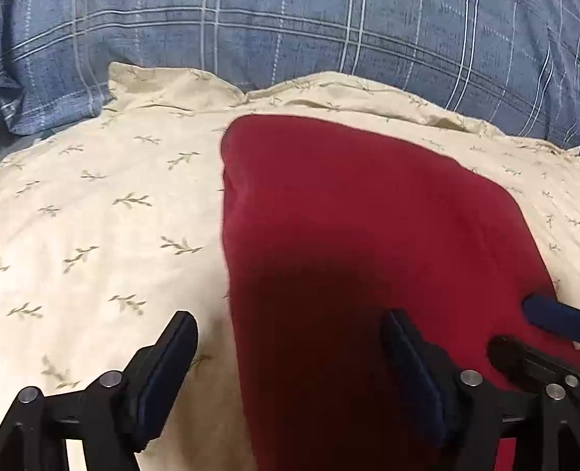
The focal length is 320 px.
From the camera's point of view, is the spot at pixel column 298, row 40 or the cream leaf-print pillow located at column 78, row 250 farther away? (Use "none" if it's out of view.)

spot at pixel column 298, row 40

Checking: how far is the spot at pixel column 445, row 0 from the spot at pixel column 167, row 244? (Unit: inches) Number only.

15.5

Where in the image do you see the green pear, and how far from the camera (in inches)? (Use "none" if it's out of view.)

none

As seen in the photo, which lies farther from the camera: the spot at pixel column 215, row 364 or the spot at pixel column 140, row 365?

spot at pixel column 215, row 364

